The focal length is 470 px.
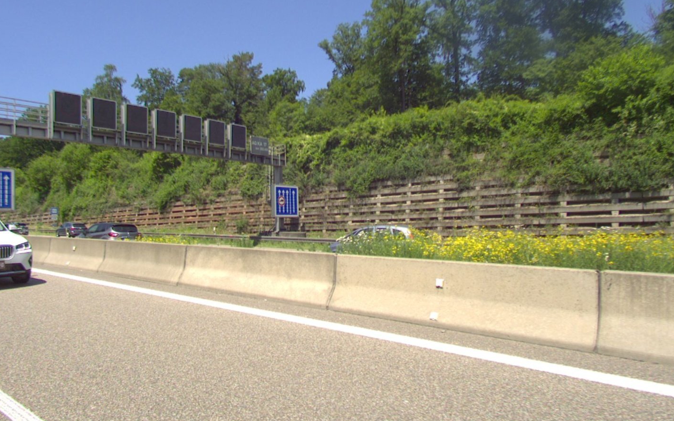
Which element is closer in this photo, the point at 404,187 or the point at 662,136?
the point at 662,136

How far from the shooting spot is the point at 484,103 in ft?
102

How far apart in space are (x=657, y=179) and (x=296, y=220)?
23.9 metres

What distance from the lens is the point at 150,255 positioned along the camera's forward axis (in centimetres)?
1036

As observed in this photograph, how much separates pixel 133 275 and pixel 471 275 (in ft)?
25.2

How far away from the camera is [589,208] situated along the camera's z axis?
26044mm

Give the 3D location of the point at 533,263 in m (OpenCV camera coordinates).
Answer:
(2.57, 0.67, 6.41)

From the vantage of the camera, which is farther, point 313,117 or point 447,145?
point 313,117

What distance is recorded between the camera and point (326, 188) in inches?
1469

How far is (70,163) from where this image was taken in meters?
68.1

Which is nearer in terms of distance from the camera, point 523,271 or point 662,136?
point 523,271

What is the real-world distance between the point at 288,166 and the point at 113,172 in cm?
3057

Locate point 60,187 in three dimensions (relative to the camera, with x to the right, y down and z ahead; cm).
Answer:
(-4266, -334, 7035)

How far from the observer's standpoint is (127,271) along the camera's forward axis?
10769 mm

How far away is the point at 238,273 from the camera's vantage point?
8577 millimetres

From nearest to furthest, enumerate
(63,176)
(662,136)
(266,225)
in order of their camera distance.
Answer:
(662,136) → (266,225) → (63,176)

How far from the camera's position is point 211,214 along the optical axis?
45.7 meters

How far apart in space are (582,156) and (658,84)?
15.3 feet

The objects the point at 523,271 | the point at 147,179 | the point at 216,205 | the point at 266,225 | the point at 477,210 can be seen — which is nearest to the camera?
the point at 523,271

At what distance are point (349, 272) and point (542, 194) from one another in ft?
78.5

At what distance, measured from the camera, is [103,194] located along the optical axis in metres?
61.0

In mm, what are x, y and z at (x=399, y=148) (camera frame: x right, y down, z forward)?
(4431, -4255, 34150)

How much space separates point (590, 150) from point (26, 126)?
29111mm
